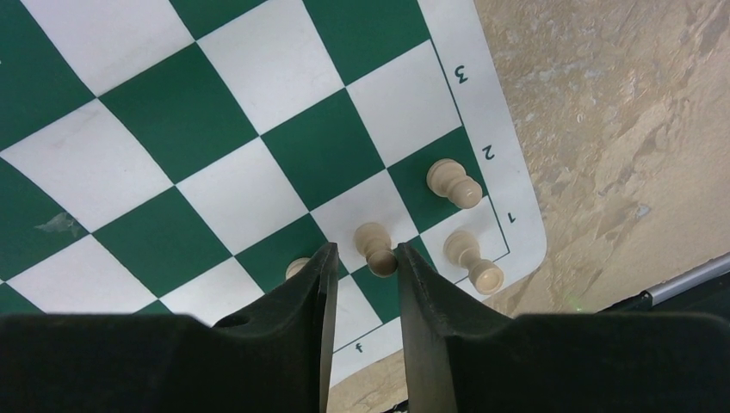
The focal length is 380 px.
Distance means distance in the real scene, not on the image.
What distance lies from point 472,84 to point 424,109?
2.2 centimetres

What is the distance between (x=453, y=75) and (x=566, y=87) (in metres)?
0.056

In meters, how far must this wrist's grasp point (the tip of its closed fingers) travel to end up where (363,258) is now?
0.023

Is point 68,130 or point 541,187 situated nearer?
point 68,130

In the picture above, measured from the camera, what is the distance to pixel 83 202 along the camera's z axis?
134 millimetres

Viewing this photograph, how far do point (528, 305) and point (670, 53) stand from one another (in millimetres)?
141

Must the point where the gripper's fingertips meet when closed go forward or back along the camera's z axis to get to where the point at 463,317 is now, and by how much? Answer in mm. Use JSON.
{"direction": "back", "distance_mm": 73}

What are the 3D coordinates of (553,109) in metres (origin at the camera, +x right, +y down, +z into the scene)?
(0.081, -0.046, 0.166)

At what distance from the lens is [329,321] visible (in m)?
0.116

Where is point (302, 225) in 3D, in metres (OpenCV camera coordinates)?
(-0.029, 0.006, 0.158)

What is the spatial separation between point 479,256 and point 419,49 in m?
0.092

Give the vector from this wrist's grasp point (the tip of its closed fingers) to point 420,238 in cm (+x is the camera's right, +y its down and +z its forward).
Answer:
(2.4, -0.3, 2.5)

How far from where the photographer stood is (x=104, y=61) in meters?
0.119

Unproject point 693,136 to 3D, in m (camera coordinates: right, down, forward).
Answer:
(0.167, -0.040, 0.191)

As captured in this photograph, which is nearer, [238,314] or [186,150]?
[238,314]

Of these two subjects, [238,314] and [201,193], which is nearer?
[238,314]

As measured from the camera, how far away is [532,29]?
149 mm

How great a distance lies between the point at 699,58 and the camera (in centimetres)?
17.3

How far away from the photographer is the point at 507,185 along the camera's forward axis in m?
0.174

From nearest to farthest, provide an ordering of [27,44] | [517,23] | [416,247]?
[27,44]
[517,23]
[416,247]

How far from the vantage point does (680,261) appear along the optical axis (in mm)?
229

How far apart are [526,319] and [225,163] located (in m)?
0.129

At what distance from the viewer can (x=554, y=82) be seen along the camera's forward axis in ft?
0.526

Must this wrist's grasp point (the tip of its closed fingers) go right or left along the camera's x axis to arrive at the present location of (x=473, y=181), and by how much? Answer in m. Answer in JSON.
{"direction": "right", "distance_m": 0.040}

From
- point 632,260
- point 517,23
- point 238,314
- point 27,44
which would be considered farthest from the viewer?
point 632,260

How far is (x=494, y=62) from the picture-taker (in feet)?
0.495
